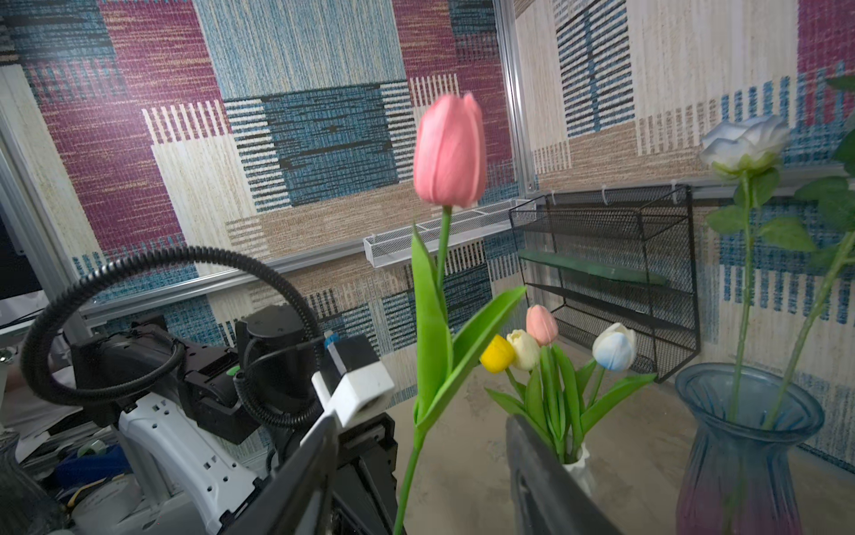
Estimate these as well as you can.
Prompt: Against the little white vase, is the white tulip seen at (612,350) down or up in the picture?
Response: up

Prompt: In the camera image, which side of the small pink tulip seen at (541,326) is the hand on: right or left?
Response: left

Prompt: Which direction, right or left, takes the gripper farther from the little white vase?
Response: left

Prompt: Express, in the camera's frame, the shift needed to bring the yellow tulip seen at (500,353) to the location of the small pink tulip seen at (541,326): left/right, up/down, forward/back.
Response: 4.7 cm to the right, 2.5 cm up and 1.1 cm forward

Prompt: Which horizontal way, in image terms, does the white tulip seen at (612,350) need to be moved to align with the gripper?
Response: left

